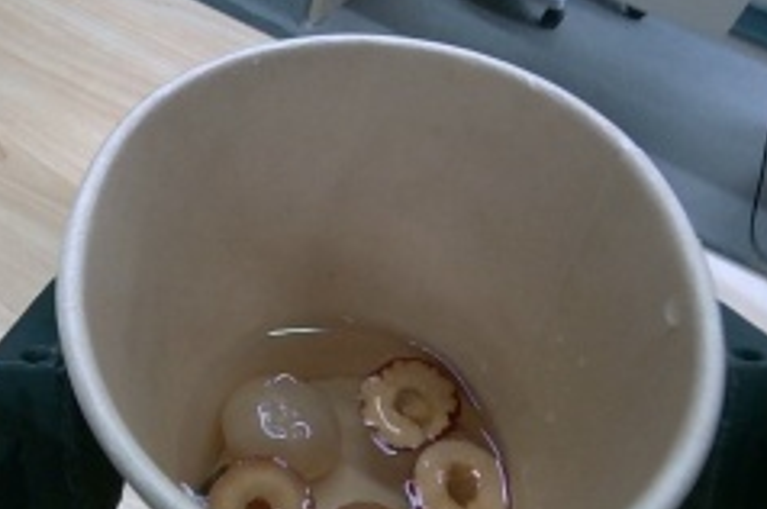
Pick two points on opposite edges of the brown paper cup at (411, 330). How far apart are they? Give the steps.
Actual size ≈ 6.6 cm
Opposite edges: (59, 330), (720, 330)
Size in the image = 720 − 59 = 661 px
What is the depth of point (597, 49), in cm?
180.1
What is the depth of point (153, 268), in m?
0.094
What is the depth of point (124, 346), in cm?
8.4
